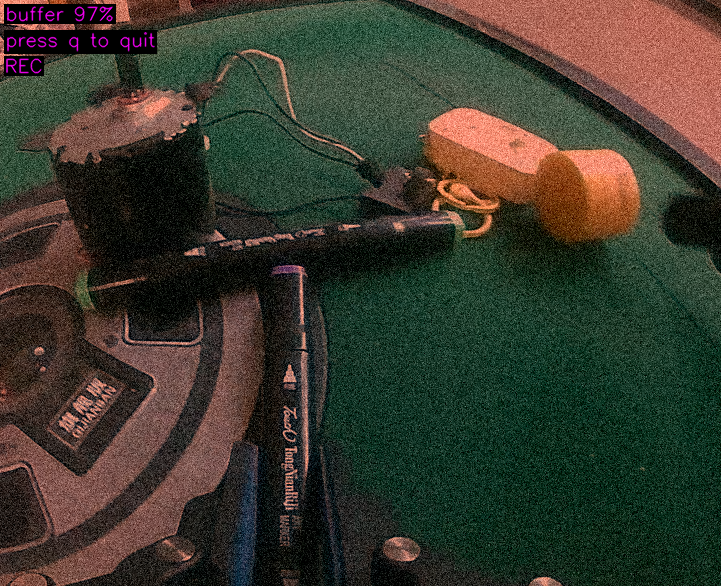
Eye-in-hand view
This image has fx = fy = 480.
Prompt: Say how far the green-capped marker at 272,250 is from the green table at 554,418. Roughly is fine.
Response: 11 cm

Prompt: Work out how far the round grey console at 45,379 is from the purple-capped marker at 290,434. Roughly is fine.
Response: 9 cm

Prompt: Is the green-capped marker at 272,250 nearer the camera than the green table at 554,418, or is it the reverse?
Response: the green table

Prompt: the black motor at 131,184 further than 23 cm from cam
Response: no

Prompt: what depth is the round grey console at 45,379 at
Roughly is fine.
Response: 13 cm

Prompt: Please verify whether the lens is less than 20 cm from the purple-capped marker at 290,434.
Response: yes

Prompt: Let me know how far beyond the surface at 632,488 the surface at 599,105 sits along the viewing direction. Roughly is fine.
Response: 20 cm

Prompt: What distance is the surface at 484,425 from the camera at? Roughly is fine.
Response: 14 cm

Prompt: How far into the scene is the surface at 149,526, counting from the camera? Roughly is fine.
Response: 10 cm

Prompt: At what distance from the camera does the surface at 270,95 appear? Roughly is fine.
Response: 28 cm

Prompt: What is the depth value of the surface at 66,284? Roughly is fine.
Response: 16 cm

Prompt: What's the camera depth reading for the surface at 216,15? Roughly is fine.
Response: 42 cm

